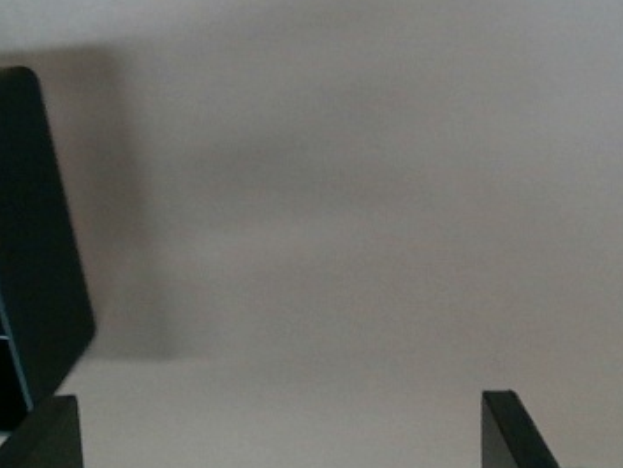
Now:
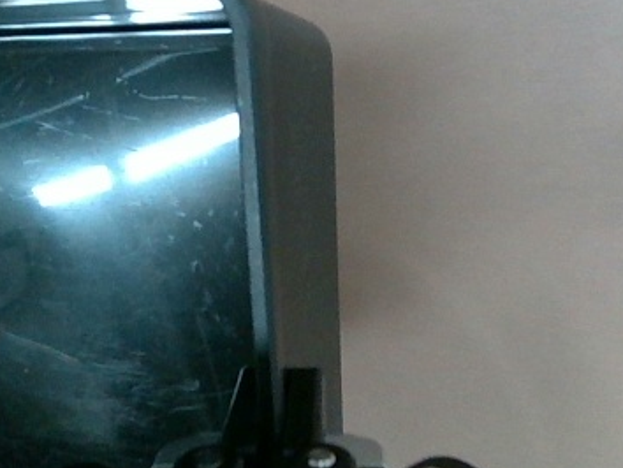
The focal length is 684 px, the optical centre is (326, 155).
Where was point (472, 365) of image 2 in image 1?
[179, 223]
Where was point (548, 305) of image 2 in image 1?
[218, 191]
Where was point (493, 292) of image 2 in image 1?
[189, 181]
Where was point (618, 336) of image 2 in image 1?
[255, 213]
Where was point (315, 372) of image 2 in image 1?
on the gripper
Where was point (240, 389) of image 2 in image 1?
on the gripper
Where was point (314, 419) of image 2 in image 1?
on the gripper
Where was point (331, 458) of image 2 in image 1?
on the gripper
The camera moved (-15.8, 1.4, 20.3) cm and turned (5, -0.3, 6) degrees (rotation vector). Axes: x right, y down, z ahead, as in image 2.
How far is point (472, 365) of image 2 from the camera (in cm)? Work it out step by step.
Same point in image 1: (179, 223)
Lens distortion: small
Corrected for the turn = (179, 223) rotated by (-5, 0.3, -6) degrees = (192, 299)
Shift in x = 192 - 472 = -280 px
Pixels from centre = 192 - 326 = -134 px
Depth = (focal length * move right - pixels from centre * move ahead) / shift = (684 * (-15.8) - (-134) * 20.3) / (-280) = (-10807.2 - (-2720.2)) / (-280) = -8087 / (-280) = 28.9 cm
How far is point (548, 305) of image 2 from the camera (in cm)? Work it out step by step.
Same point in image 1: (218, 191)
Lens distortion: small
Corrected for the turn = (218, 191) rotated by (-5, 0.3, -6) degrees = (228, 262)
Shift in x = 228 - 548 = -320 px
Pixels from centre = 228 - 326 = -98 px
Depth = (focal length * move right - pixels from centre * move ahead) / shift = (684 * (-15.8) - (-98) * 20.3) / (-320) = (-10807.2 - (-1989.4)) / (-320) = -8817.8 / (-320) = 27.6 cm
